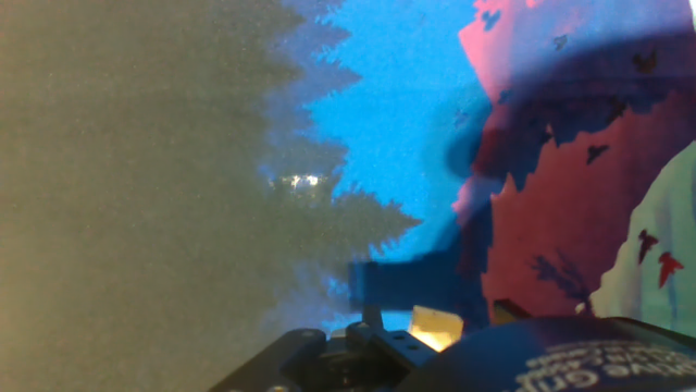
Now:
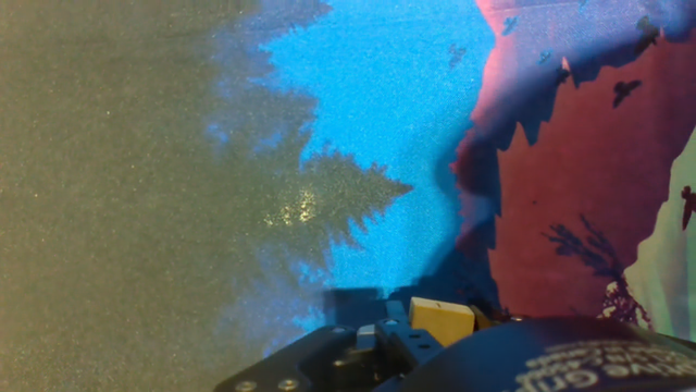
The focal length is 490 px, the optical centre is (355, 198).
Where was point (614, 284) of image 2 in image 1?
[582, 305]
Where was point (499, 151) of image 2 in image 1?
[493, 195]
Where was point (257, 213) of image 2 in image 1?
[295, 237]
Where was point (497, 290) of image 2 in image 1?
[486, 306]
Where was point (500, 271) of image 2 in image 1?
[489, 292]
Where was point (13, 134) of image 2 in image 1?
[103, 167]
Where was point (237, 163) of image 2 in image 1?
[281, 197]
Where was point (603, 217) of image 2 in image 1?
[574, 251]
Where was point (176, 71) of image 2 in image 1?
[236, 121]
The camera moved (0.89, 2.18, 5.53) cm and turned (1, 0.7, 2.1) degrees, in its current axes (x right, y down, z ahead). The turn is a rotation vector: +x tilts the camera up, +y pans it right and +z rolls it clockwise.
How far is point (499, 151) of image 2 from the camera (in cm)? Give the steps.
Same point in image 1: (493, 195)
Lens distortion: small
With the camera's turn undone = (493, 195) rotated by (-1, -0.7, -2.1) degrees = (487, 199)
Disparity in y = 199 − 151 = 48 px
Pixels from centre = 199 − 198 = 1 px
Depth = (focal length × move down − pixels from centre × move ahead) / disparity = (490 × 2.18 − 1 × 5.53) / 48 = (1068.2 − 5.53) / 48 = 1062.67 / 48 = 22.1 cm
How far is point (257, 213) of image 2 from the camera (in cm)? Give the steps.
Same point in image 1: (295, 237)
Lens distortion: small
With the camera's turn undone = (295, 237) rotated by (-1, -0.7, -2.1) degrees = (290, 248)
Disparity in y = 248 − 213 = 35 px
Pixels from centre = 248 − 198 = 50 px
Depth = (focal length × move down − pixels from centre × move ahead) / disparity = (490 × 2.18 − 50 × 5.53) / 35 = (1068.2 − 276.5) / 35 = 791.7 / 35 = 22.6 cm
